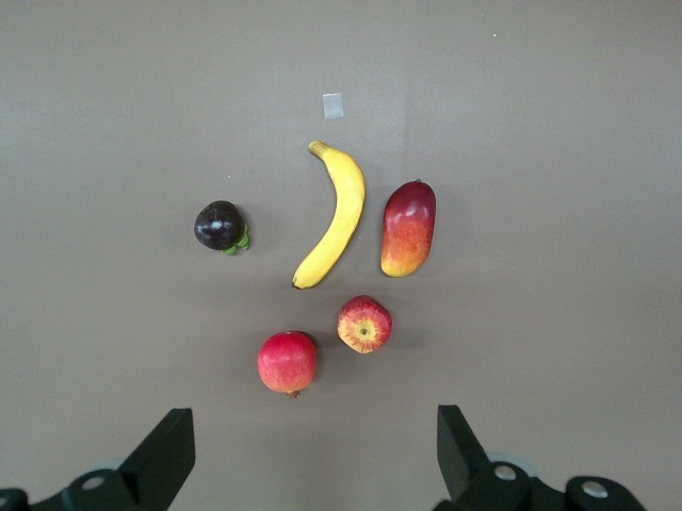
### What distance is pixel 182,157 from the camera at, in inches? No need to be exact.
Roughly 21 inches.

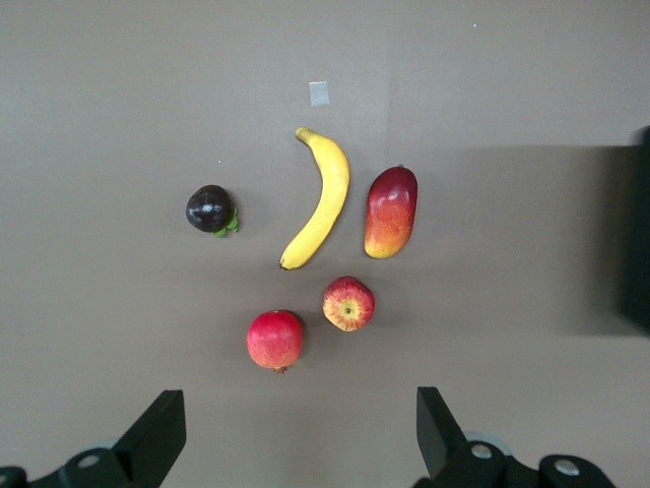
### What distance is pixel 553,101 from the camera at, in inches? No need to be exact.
Roughly 20 inches.

